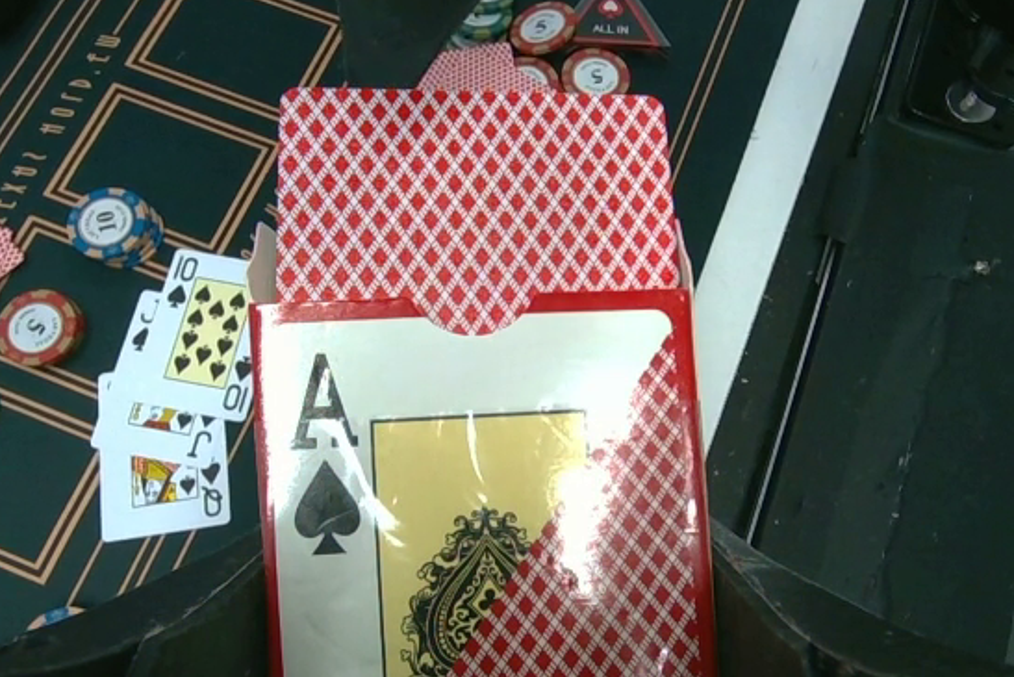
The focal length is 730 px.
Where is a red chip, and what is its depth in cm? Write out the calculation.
Position in the image: (542, 30)
Endpoints: (510, 28), (573, 28)
Size in pixels = 573 - 510 = 63 px
Real size: about 3.7 cm
Distance = focal length * real size / size in pixels = 730 * 3.7 / 63 = 42.9 cm
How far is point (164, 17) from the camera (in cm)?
42.7
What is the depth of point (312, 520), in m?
0.101
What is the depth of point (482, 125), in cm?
11.8
